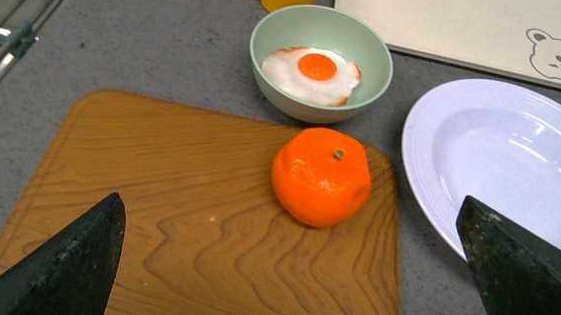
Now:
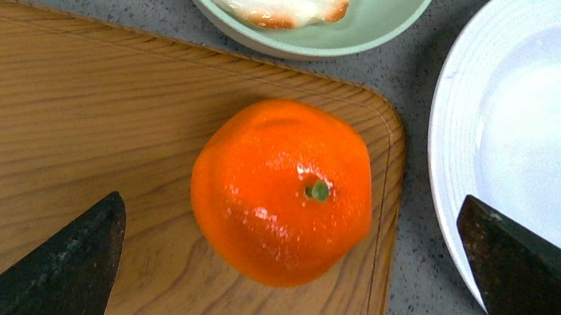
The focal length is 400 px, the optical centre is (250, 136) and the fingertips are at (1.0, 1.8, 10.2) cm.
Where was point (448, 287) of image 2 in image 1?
[443, 266]
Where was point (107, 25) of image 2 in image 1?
[219, 112]
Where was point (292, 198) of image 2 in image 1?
[326, 159]
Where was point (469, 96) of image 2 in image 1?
[425, 140]
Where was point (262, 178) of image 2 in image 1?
[310, 152]
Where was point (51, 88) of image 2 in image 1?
[192, 138]
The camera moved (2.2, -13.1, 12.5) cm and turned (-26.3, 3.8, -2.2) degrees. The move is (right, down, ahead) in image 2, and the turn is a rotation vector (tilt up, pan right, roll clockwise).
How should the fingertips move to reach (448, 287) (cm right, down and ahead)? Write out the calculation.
In image 1: (443, 266)
Lens distortion: small
With the camera's turn undone = (443, 266) rotated by (26.3, -3.8, 2.2) degrees = (402, 83)
Shift in y = 83 - 287 = -204 px
Pixels from centre = 83 - 136 = -53 px
Depth = (focal length × move down - pixels from centre × move ahead) / shift = (400 × (-13.1) - (-53) × 12.5) / (-204) = (-5240 - (-662.5)) / (-204) = -4577.5 / (-204) = 22.4 cm
Right of the camera ≈ 11.2 cm
Down from the camera ≈ 8.6 cm
Offset = (right, down, depth) - fingertips = (11.2, 8.6, 22.4) - (1.0, 1.8, 10.2) = (10.2, 6.8, 12.2) cm
Would closing now pinch that exact spot? no
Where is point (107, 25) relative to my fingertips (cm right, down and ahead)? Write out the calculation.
In image 1: (219, 112)
Lens distortion: small
With the camera's turn undone = (219, 112) rotated by (26.3, -3.8, 2.2) degrees = (190, -96)
Shift in y = -96 - 25 = -121 px
Pixels from centre = -96 - 136 = -232 px
Depth = (focal length × move down - pixels from centre × move ahead) / shift = (400 × (-13.1) - (-232) × 12.5) / (-121) = (-5240 - (-2900)) / (-121) = -2340 / (-121) = 19.3 cm
Right of the camera = (x - centre x) × depth / focal length = (107 - 250) × 19.3 / 400 = -6.9 cm
Down from the camera = (y - centre y) × depth / focal length = (25 - 136) × 19.3 / 400 = -5.4 cm
Offset = (right, down, depth) - fingertips = (-6.9, -5.4, 19.3) - (1.0, 1.8, 10.2) = (-7.9, -7.2, 9.1) cm
Would closing now pinch that exact spot? no
